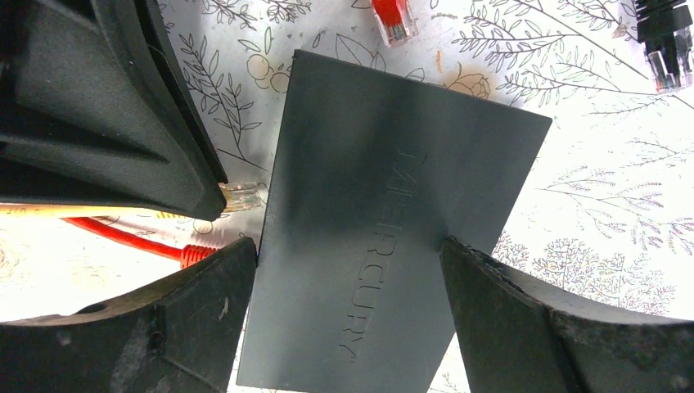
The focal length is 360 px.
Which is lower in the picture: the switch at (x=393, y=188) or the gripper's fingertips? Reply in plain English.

In the picture, the gripper's fingertips appear lower than the switch at (x=393, y=188).

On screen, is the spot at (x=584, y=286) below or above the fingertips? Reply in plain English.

In the camera image, the spot at (x=584, y=286) is below the fingertips.

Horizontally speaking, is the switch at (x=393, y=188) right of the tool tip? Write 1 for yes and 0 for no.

1

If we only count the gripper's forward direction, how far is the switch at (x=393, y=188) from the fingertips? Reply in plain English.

The forward distance from the fingertips along the gripper's axis to the switch at (x=393, y=188) is 1.1 centimeters.

